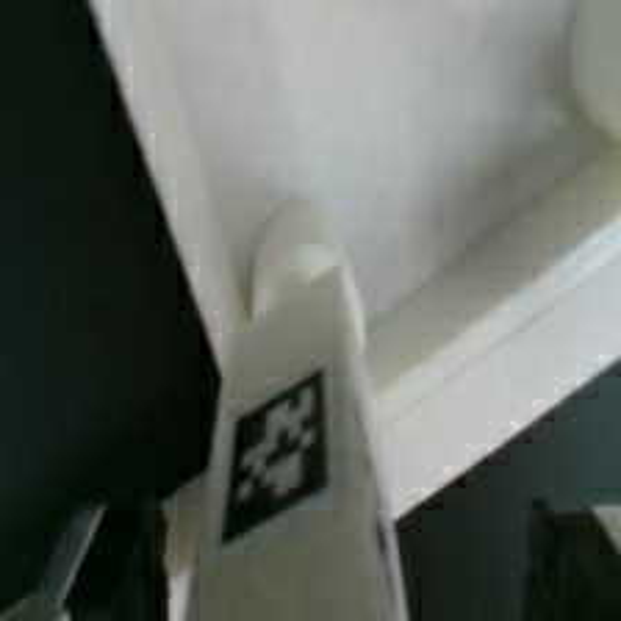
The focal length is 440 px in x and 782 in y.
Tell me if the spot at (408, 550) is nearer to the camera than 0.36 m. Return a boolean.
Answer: True
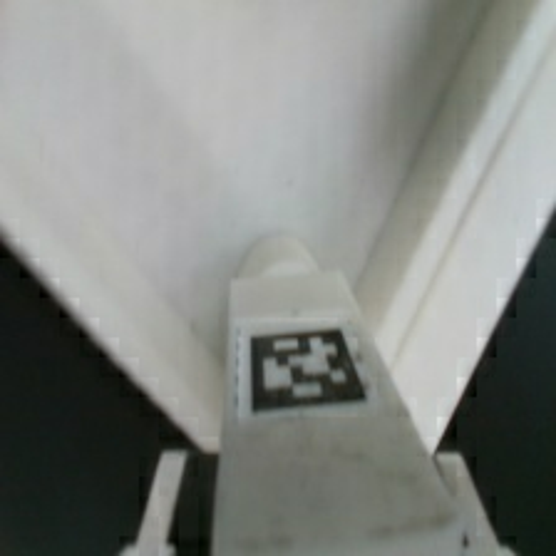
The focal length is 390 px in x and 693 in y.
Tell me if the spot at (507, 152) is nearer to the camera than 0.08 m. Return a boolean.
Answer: False
